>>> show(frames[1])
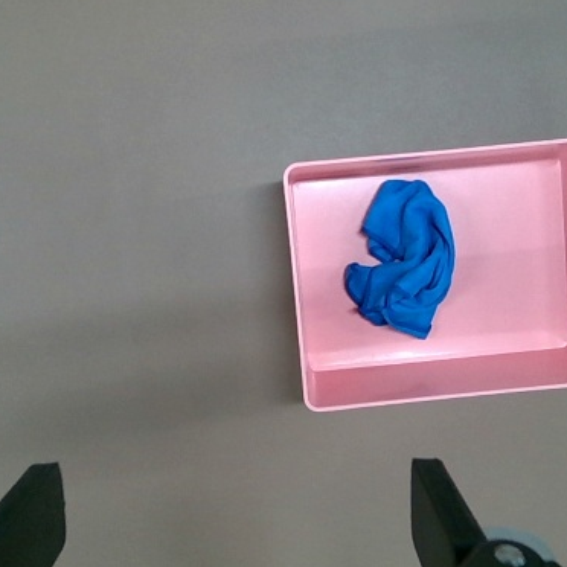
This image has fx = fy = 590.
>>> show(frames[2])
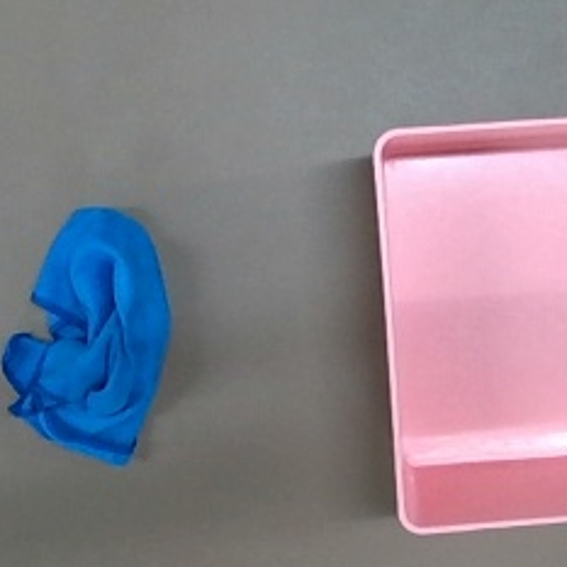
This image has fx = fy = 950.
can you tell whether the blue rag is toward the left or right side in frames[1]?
right
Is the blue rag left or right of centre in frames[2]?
left
